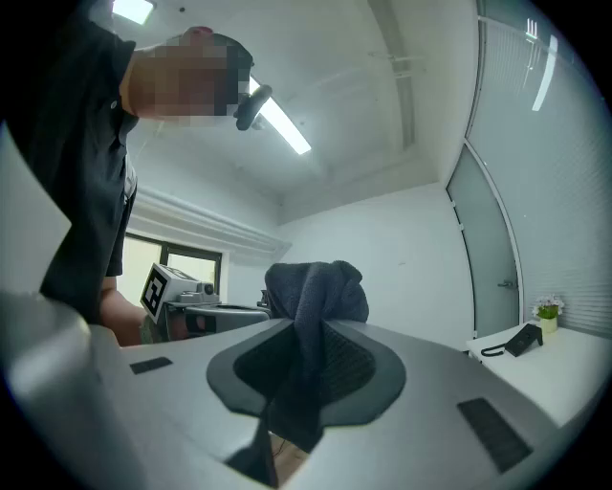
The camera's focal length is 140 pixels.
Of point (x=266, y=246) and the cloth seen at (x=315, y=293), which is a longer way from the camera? point (x=266, y=246)
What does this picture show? A fisheye view from a gripper holding a dark cloth in a white room, with a person in a dark shirt standing on the left.
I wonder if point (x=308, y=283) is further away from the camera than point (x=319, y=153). no
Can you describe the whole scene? A gripper with dark pads holds a bunched dark grey cloth in a bright, white-walled room. A person in a dark shirt and cap stands on the left near another device with a black and white marker on it. On the right, a white table with a dark desk phone and a small potted plant stands near a frosted glass door.
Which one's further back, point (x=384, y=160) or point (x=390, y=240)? point (x=384, y=160)
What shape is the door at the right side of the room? The door is a tall rectangle, though the wide lens makes it look curved.
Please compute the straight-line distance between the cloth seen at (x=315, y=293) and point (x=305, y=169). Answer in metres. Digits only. 2.90
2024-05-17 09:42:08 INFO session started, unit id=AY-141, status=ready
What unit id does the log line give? The unit id is AY-141.
